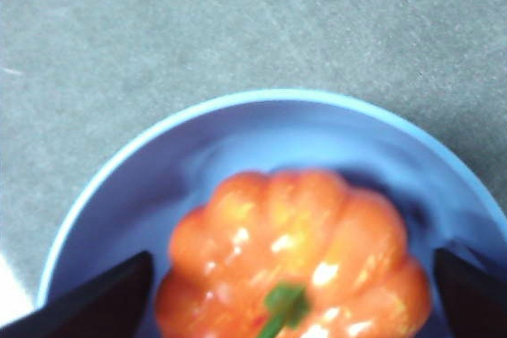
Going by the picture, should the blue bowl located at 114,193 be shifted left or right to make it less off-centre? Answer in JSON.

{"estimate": "right"}

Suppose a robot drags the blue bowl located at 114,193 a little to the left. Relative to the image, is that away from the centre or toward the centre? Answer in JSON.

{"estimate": "away from the centre"}

